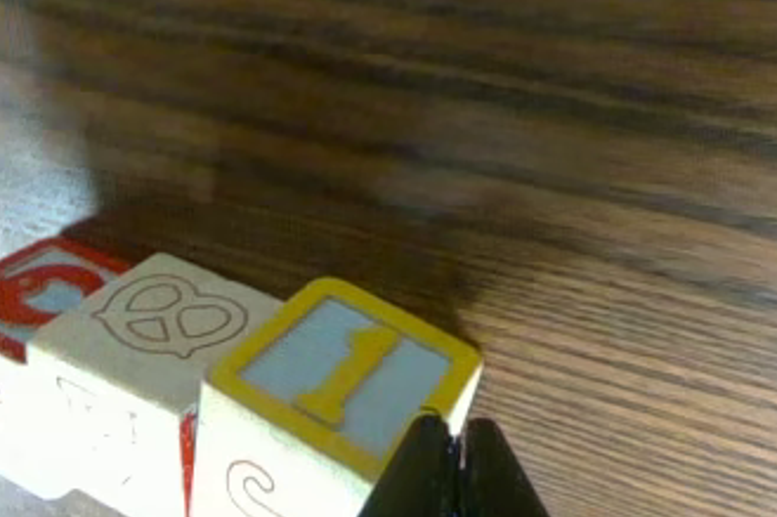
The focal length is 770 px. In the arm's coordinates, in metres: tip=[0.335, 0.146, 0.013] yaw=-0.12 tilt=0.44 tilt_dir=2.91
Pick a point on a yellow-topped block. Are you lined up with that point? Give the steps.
Yellow-topped block: at (334, 371)
Going straight down, the gripper lands at: (517, 356)
Offset right in the image ≈ -0.020 m
Offset up in the image ≈ 0.004 m
Image right, in the arm's axes = (cos(yaw), sin(yaw)) = (cos(-0.12), sin(-0.12)) = (0.993, -0.120)
Image up, in the arm's axes = (-sin(yaw), cos(yaw)) = (0.120, 0.993)
Move = offset right × image right + offset up × image up = -0.020 × (0.993, -0.120) + 0.004 × (0.120, 0.993) = (-0.019, 0.006) m
New position = tip + move = (0.335, 0.146) + (-0.019, 0.006) = (0.316, 0.152) m
Length of the move = √((-0.019)² + 0.006²) = 0.01992 m
Lined up (within 0.02 m)? 0.01992 < 0.02, so yes
